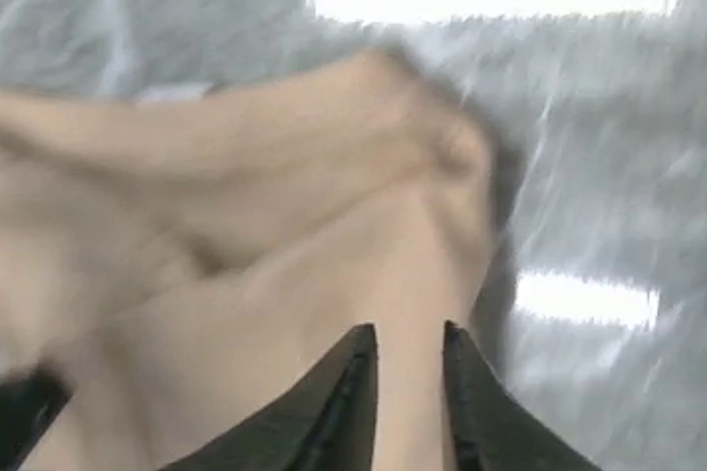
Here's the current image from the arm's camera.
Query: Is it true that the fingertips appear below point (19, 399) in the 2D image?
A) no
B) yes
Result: A) no
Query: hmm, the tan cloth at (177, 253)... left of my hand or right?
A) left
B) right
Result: A) left
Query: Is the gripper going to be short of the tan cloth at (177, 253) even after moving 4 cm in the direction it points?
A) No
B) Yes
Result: B) Yes
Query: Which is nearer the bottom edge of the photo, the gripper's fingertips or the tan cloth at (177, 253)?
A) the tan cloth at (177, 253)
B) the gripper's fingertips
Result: B) the gripper's fingertips
